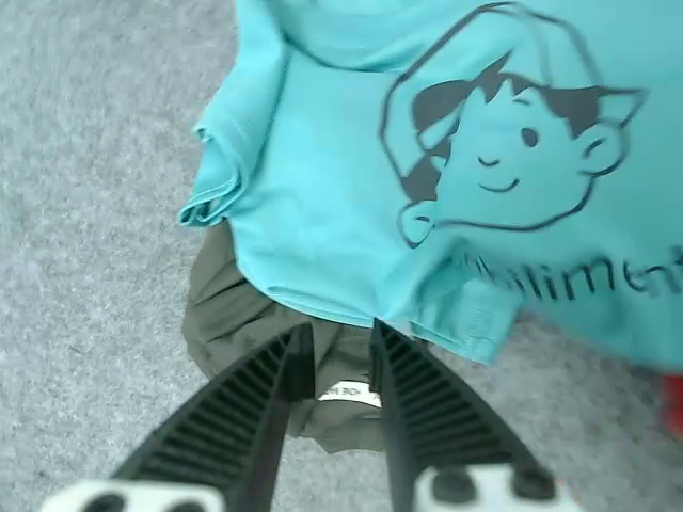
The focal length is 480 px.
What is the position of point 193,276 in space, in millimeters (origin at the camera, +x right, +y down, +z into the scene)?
(-85, 11, 280)

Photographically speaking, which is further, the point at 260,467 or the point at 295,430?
the point at 295,430

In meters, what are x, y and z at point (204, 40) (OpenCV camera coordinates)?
(-0.086, -0.138, 0.306)

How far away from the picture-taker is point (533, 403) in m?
0.255

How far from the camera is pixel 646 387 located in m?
0.246

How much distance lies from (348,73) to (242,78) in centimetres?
5.5

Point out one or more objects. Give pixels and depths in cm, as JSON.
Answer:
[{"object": "olive shirt", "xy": [229, 321], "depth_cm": 24.7}, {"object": "teal shirt", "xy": [342, 213], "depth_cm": 22.6}]

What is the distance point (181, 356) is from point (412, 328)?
0.146 meters

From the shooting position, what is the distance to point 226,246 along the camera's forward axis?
0.265 m

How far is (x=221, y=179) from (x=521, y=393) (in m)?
0.193

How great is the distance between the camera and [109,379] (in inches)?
12.01

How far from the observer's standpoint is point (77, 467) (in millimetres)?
306

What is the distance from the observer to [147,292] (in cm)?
30.4

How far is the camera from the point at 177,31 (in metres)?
0.310

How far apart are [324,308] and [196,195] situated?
87 millimetres

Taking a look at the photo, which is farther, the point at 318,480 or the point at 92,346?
the point at 92,346

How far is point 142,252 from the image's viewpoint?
1.004 ft

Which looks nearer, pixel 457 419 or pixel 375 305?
pixel 457 419
